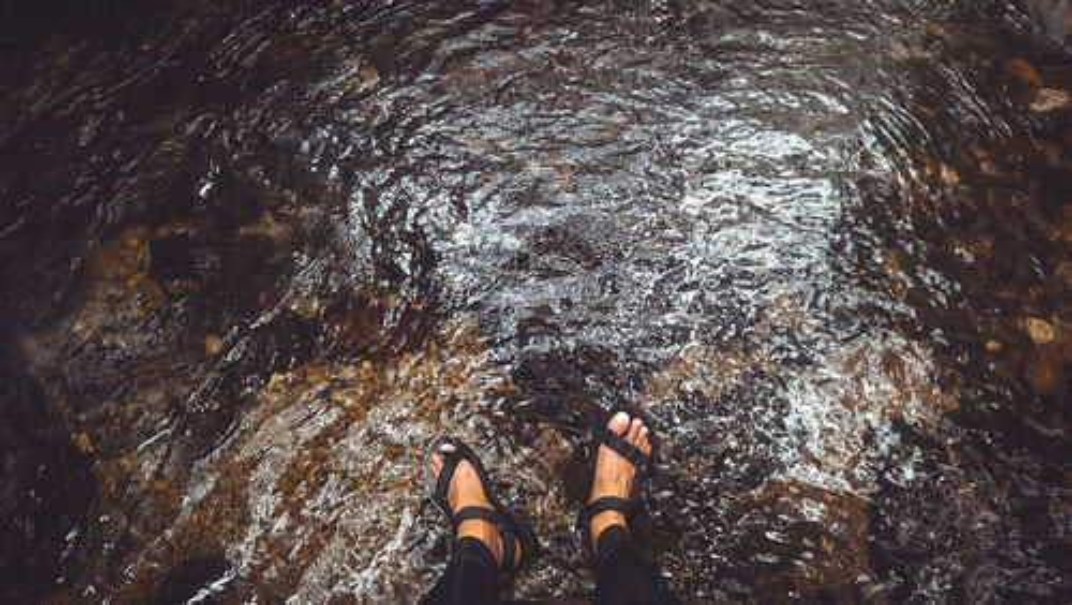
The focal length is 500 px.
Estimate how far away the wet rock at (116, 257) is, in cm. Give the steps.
Endpoints: (92, 256), (149, 256)
Physical span ~ 29.0 cm
Span in the image = 149 - 92 = 57 px
Distance from the camera = focal length * physical span / span in the image = 500 * 29.0 / 57 = 254.4 cm
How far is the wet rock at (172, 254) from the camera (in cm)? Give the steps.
Endpoints: (149, 261), (195, 261)
Physical span ~ 23.6 cm
Span in the image = 195 - 149 = 46 px
Distance from the camera = focal length * physical span / span in the image = 500 * 23.6 / 46 = 256.5 cm
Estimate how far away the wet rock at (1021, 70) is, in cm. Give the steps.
Endpoints: (1006, 59), (1043, 84)
Physical span ~ 23.9 cm
Span in the image = sqrt((1043 - 1006)**2 + (84 - 59)**2) = 45 px
Distance from the camera = focal length * physical span / span in the image = 500 * 23.9 / 45 = 265.6 cm
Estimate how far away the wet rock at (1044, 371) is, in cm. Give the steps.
Endpoints: (1053, 343), (1035, 389)
Physical span ~ 20.9 cm
Span in the image = sqrt((1053 - 1035)**2 + (389 - 343)**2) = 49 px
Distance from the camera = focal length * physical span / span in the image = 500 * 20.9 / 49 = 213.3 cm
